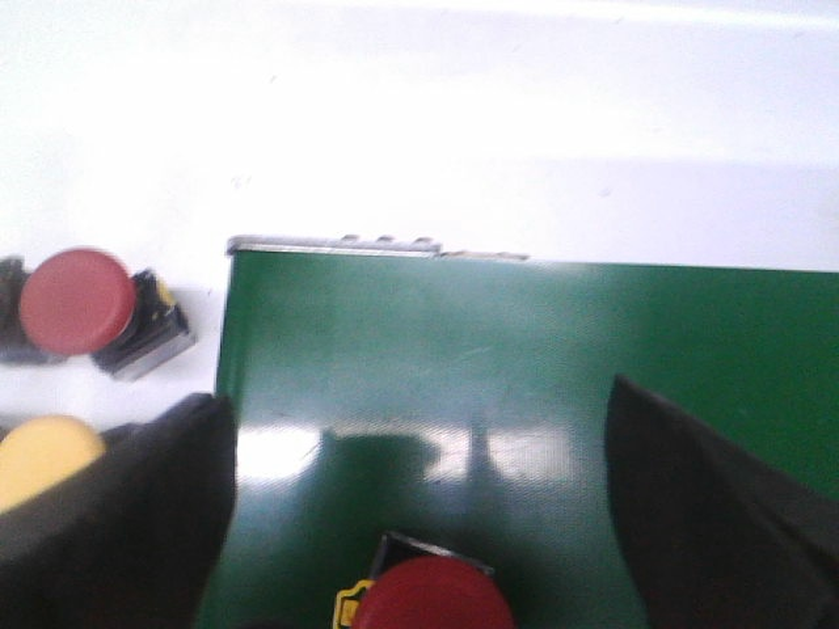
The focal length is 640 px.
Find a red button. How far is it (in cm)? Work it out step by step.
Location: (80, 295)
Opposite edges: (78, 249), (78, 353)
Apparent size = 353 - 249 = 104 px
True size ≈ 3.7 cm
Distance from the camera = focal length · true size / apparent size = 640 · 3.7 / 104 = 22.8 cm
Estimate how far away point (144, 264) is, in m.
0.307
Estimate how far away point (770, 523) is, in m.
0.072
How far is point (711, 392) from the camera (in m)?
0.232
